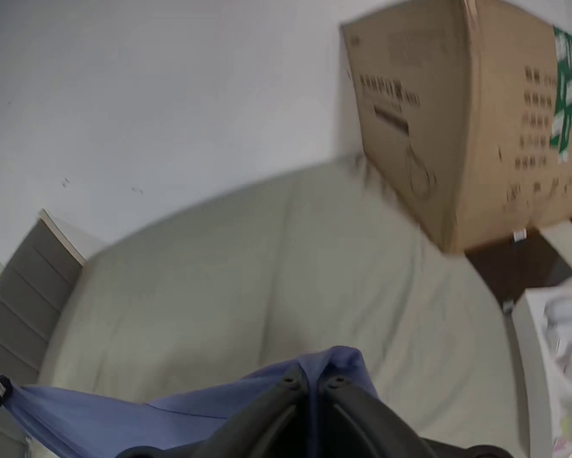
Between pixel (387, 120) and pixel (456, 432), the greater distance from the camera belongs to pixel (387, 120).
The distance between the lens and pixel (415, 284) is forty-two centimetres.
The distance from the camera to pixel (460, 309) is thirty-five centimetres.
